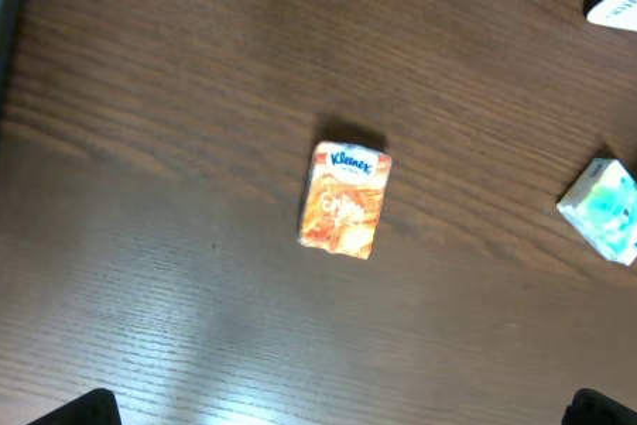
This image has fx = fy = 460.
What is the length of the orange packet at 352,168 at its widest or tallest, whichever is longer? 74 mm
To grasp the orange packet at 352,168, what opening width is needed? 53 mm
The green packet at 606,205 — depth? 355 mm
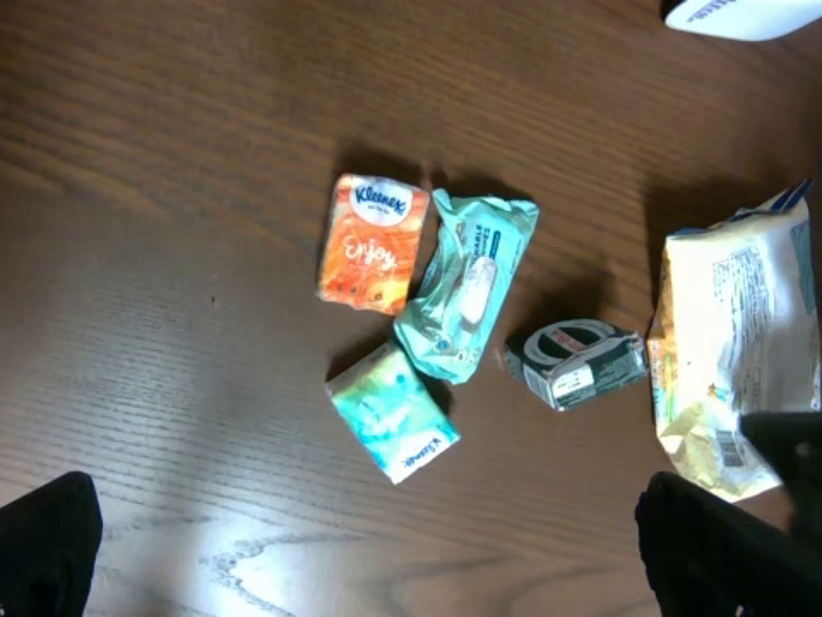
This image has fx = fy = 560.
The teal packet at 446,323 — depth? 328 mm
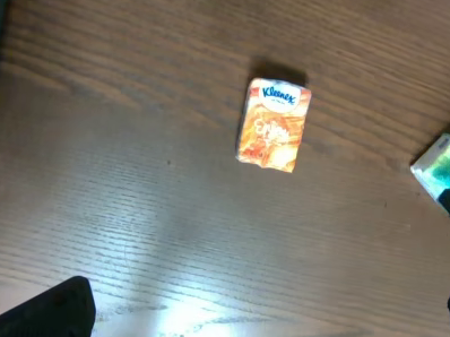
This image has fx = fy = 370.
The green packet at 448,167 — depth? 354 mm
